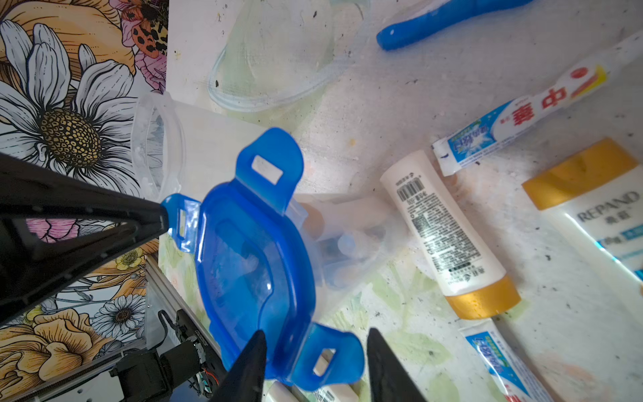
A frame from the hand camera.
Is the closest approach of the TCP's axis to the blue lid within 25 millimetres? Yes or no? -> no
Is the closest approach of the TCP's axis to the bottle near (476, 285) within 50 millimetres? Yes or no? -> no
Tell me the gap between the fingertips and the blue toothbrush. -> Right now, the blue toothbrush is 212 millimetres from the gripper tips.
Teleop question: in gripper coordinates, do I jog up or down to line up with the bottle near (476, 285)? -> In the gripper's own frame, pointing straight at the bottle near (476, 285) requires the gripper to move down.
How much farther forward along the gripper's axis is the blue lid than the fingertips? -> In the pointing direction, the distance still to close between the jaws and the blue lid is 31 millimetres.
